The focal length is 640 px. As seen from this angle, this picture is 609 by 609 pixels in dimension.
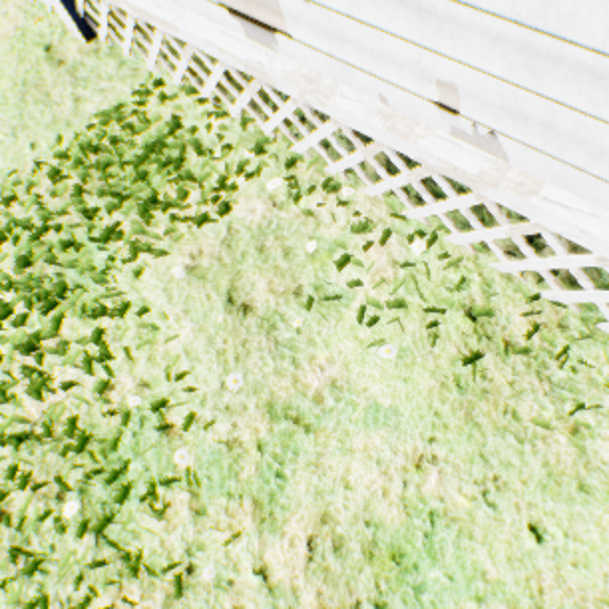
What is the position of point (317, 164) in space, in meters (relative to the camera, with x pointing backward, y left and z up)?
(-3.88, -0.10, 0.86)

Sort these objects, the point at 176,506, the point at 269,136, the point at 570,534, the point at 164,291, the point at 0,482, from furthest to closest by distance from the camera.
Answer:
the point at 269,136 → the point at 164,291 → the point at 0,482 → the point at 176,506 → the point at 570,534

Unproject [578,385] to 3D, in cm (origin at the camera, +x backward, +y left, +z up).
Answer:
(-282, -126, -37)

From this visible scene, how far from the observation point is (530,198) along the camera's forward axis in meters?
2.25

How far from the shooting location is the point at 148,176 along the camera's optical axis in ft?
13.5

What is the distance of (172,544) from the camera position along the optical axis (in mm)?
3017

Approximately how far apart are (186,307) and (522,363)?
181 cm

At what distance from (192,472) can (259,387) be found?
516 mm

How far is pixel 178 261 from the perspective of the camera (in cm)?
373

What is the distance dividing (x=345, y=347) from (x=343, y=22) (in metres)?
1.53

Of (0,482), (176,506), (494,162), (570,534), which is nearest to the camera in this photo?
(494,162)

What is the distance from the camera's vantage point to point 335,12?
2.43 meters

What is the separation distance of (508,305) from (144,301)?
1981 mm

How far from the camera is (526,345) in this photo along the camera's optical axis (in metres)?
2.91

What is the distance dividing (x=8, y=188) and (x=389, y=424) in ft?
9.79

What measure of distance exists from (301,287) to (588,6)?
2137 mm

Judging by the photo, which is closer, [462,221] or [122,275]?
[462,221]

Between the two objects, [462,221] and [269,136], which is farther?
[269,136]

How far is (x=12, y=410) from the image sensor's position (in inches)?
137

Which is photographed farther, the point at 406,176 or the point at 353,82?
the point at 406,176

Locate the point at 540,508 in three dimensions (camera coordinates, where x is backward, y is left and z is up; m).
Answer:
(-2.62, -1.01, -0.86)

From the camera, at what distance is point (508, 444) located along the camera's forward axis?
2.78 m

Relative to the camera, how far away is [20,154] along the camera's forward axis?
15.0 feet
